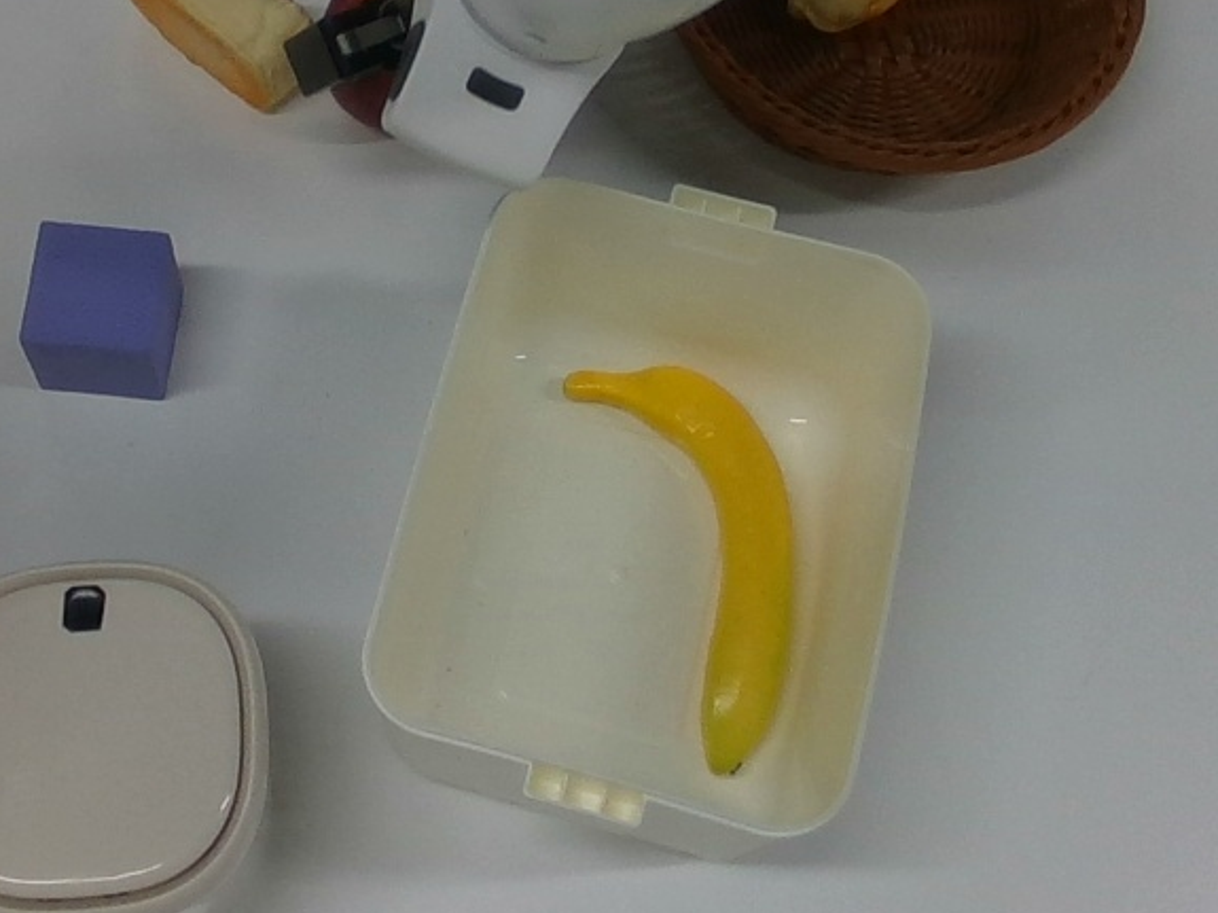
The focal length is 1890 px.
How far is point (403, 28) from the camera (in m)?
0.790
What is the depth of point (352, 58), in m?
0.788
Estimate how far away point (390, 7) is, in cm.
79.3
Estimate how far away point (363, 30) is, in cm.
79.2
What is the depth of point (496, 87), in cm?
69.9
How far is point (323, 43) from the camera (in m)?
0.794
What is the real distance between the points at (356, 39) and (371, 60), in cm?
4.3
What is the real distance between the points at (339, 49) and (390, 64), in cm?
4.5
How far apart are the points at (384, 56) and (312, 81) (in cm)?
3.4
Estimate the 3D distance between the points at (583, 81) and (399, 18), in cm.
11.4
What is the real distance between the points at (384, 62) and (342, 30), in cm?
4.5
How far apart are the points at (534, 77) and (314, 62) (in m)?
0.143
